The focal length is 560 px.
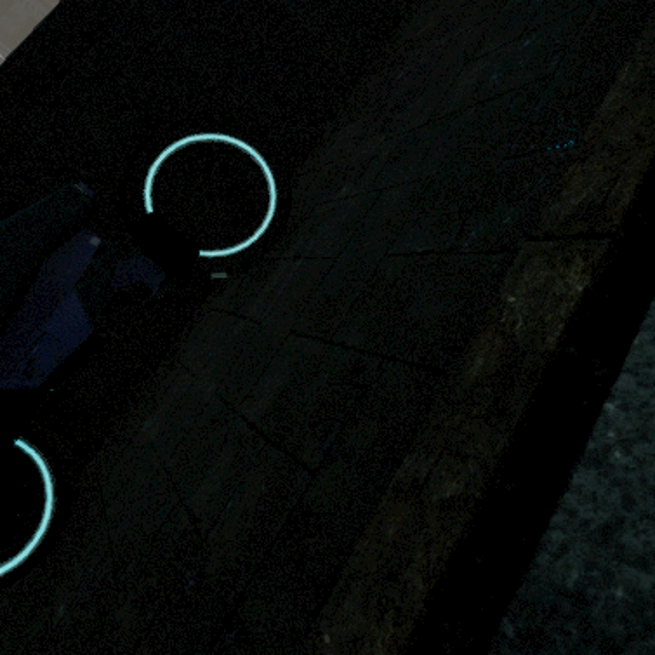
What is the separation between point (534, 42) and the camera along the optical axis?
227 cm

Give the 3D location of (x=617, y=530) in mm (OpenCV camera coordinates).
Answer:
(483, 330, 949)

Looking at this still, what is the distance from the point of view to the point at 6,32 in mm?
49455

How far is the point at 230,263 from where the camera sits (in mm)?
3446

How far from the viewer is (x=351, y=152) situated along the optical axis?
11.4 feet

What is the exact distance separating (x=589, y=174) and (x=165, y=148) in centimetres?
273

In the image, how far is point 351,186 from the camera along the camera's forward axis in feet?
10.1

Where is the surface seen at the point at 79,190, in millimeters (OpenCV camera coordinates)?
(-1473, -836, 3273)

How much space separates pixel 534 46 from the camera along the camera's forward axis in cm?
225

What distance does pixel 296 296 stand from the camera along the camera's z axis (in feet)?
8.99

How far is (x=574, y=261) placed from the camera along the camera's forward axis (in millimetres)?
1318

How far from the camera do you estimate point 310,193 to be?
12.1 ft

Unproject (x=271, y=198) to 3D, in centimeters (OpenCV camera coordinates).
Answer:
(-35, -85, 351)
